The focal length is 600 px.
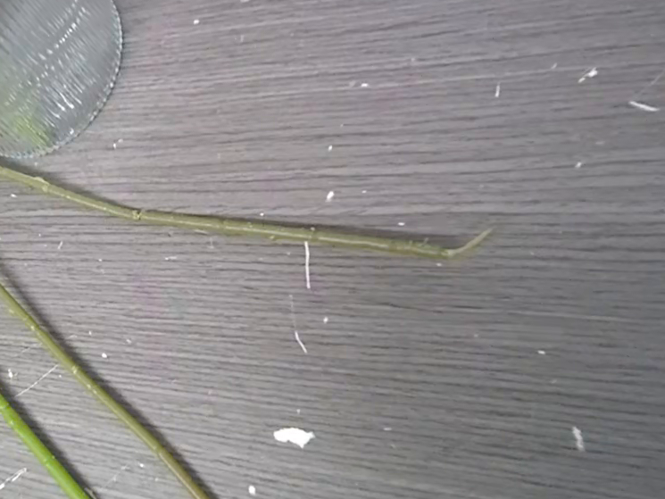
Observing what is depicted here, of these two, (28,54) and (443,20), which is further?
(443,20)

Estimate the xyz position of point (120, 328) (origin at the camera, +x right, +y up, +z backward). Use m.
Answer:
(-0.084, -0.029, -0.225)

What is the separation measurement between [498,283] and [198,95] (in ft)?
0.433

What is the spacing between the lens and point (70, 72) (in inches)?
9.04

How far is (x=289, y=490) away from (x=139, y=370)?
0.226ft

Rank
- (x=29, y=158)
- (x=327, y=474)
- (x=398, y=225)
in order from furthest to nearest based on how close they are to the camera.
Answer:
(x=29, y=158), (x=398, y=225), (x=327, y=474)

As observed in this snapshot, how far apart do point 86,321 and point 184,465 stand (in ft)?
0.224

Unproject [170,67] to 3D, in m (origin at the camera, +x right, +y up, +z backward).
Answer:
(-0.070, 0.074, -0.254)

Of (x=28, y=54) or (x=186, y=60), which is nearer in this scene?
(x=28, y=54)

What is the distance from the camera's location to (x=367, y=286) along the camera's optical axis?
0.716 feet

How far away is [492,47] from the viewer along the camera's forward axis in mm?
237

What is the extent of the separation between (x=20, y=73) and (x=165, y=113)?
0.202 ft

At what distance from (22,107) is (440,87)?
0.525 ft

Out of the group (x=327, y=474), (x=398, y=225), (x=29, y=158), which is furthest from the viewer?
(x=29, y=158)

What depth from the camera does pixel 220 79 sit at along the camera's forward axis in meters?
0.249

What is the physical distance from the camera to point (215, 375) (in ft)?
0.707

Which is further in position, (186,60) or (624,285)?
(186,60)

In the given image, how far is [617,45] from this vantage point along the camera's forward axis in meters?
0.231

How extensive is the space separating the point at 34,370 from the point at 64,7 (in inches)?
5.40

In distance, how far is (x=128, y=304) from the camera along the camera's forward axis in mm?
227

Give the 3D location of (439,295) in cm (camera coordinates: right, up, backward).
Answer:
(3.1, -1.5, -21.5)

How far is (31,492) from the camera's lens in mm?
211

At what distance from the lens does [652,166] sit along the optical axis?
8.63 inches
